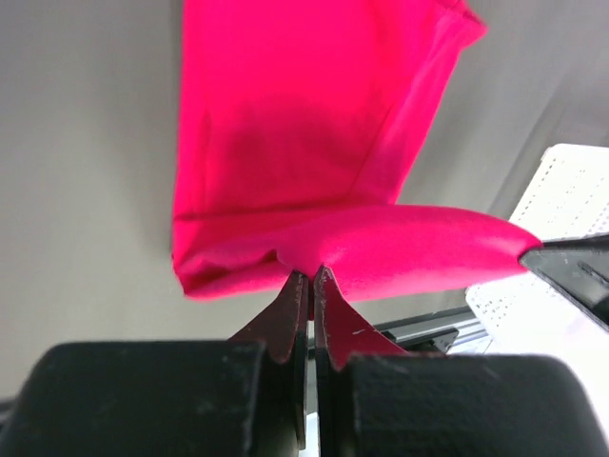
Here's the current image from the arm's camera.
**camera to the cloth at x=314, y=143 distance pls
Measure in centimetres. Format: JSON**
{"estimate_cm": 28.7}

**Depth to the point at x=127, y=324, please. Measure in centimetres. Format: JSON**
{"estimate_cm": 29.5}

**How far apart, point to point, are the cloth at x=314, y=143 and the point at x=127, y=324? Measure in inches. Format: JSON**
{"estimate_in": 8.1}

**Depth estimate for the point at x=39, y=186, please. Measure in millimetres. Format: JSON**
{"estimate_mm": 212}

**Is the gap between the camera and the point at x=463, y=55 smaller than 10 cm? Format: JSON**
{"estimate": false}

